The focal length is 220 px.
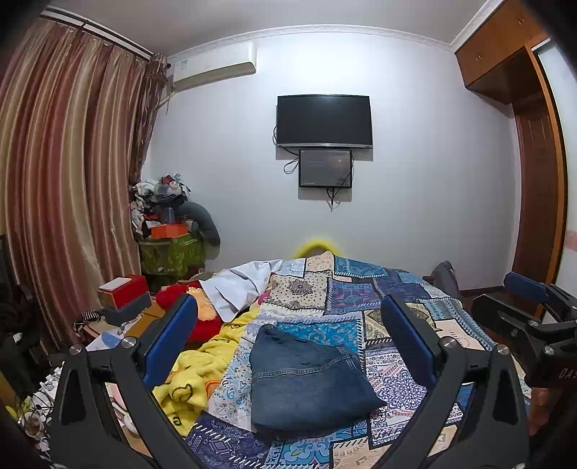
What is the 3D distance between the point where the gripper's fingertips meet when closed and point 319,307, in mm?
693

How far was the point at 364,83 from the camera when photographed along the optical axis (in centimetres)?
150.8

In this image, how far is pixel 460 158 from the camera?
57.72 inches

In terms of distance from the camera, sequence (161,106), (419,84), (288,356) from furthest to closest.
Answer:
(161,106)
(419,84)
(288,356)

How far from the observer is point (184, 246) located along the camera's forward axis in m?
1.613

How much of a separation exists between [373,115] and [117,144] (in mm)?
2194

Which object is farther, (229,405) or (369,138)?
(369,138)

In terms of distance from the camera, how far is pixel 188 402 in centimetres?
29.5

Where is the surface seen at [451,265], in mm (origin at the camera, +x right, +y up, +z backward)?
(1435, -288, -1561)

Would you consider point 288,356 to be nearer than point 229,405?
No

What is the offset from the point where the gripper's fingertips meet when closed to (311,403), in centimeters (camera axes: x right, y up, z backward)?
(4.0, -27.0, -17.7)

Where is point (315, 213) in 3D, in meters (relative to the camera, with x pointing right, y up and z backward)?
(0.211, 0.157, -1.781)

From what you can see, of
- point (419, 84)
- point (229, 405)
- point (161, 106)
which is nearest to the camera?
point (229, 405)

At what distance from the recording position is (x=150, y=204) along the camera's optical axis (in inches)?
68.13

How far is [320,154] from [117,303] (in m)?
1.655

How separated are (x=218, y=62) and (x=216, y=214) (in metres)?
1.467

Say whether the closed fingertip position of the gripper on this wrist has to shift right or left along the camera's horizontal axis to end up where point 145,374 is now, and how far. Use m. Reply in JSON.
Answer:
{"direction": "left", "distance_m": 0.055}

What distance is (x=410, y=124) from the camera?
150.8cm

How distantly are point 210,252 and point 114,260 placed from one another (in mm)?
918

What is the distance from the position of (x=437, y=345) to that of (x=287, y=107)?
1.862 metres

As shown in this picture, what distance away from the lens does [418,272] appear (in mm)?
1711

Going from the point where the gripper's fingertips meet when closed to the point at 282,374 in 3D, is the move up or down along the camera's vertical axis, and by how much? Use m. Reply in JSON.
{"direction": "down", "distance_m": 0.252}

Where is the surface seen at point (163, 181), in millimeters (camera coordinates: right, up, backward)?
(-1087, 443, -1668)

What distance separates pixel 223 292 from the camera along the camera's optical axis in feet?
2.645

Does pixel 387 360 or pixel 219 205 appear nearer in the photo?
pixel 387 360

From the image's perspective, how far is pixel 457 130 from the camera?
1.423 meters

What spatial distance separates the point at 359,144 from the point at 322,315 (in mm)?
1365
